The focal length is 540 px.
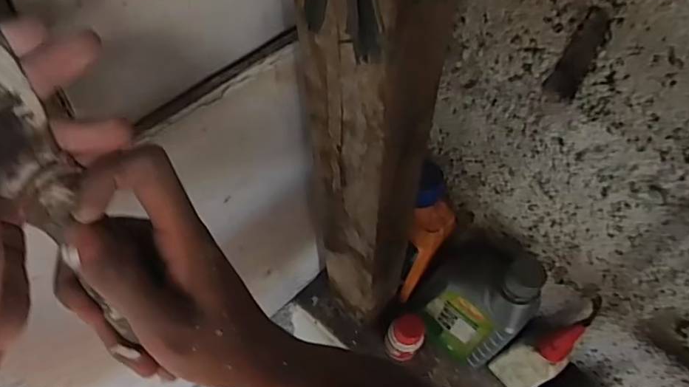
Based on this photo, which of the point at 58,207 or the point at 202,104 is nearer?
the point at 58,207

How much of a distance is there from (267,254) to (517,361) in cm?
31.0

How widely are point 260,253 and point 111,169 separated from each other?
32.2cm

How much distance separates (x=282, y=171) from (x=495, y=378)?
0.407m

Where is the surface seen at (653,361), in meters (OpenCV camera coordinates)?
(0.277, 0.153, 0.506)

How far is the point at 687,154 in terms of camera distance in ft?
1.176

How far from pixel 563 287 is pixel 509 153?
0.156 meters

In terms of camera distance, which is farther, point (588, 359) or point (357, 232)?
point (588, 359)

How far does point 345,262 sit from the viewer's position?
1.772 feet

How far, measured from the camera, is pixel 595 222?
0.448 metres

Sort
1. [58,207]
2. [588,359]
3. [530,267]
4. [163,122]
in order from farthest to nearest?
1. [588,359]
2. [530,267]
3. [163,122]
4. [58,207]

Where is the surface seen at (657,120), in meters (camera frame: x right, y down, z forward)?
(0.191, -0.044, 0.357)

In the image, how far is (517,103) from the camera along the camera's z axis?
43.4cm

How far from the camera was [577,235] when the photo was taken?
1.550 feet

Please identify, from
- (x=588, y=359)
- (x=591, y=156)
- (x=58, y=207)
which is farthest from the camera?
(x=588, y=359)

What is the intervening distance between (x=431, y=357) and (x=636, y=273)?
28.8 centimetres

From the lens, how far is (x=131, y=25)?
25.0 centimetres

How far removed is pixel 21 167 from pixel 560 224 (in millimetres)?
419

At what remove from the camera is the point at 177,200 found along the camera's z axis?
224mm

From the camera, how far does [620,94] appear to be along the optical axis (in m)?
0.366

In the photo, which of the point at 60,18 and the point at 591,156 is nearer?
the point at 60,18

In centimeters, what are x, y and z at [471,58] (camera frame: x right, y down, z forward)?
(9.7, -10.4, 44.0)

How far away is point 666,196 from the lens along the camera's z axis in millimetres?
390
